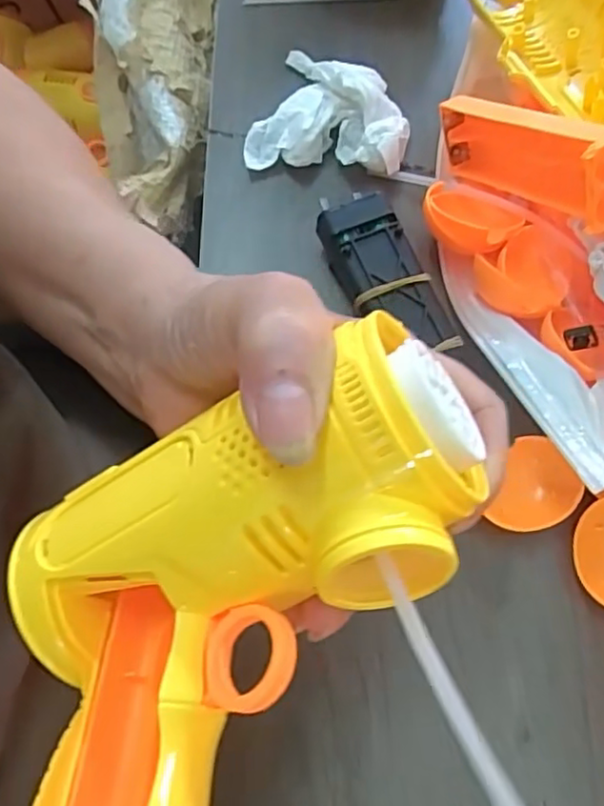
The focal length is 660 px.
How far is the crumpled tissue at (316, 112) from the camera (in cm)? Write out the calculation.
Endpoints: (247, 132), (409, 131)
Real size ≈ 7.7 cm
Size in the image = sqrt((409 - 247)^2 + (132 - 131)^2) = 162 px
Depth = focal length * real size / size in the image = 660 * 7.7 / 162 = 31.4 cm
